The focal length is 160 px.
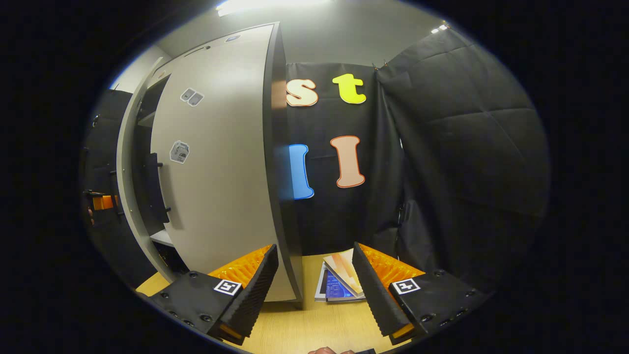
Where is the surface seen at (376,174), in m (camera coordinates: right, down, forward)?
(0.340, -0.037, 0.827)

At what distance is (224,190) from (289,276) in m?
0.246

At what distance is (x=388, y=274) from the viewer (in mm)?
81

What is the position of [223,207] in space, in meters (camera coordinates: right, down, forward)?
(-0.160, 0.053, 0.238)

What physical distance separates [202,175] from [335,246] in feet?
2.722

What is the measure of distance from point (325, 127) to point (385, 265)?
80.5 centimetres

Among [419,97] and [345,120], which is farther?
[345,120]

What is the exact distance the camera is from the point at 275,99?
0.920ft

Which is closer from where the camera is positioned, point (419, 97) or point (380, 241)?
point (419, 97)

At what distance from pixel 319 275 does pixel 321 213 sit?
37.5cm

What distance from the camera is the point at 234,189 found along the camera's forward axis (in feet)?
0.785

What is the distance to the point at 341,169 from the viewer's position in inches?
31.75

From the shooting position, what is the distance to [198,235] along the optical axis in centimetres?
22.9

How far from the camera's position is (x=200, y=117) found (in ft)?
0.674

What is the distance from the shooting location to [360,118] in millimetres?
814

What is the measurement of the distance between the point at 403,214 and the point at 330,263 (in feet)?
1.876

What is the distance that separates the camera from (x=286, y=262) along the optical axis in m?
0.278

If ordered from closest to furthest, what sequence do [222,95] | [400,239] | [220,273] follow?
[220,273] < [222,95] < [400,239]

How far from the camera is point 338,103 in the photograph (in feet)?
2.622

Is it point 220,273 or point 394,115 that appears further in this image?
point 394,115

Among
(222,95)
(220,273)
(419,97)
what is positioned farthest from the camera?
(419,97)

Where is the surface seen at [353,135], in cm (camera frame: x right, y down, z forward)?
(20.9, -28.1, 81.2)

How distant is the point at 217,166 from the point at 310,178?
588mm
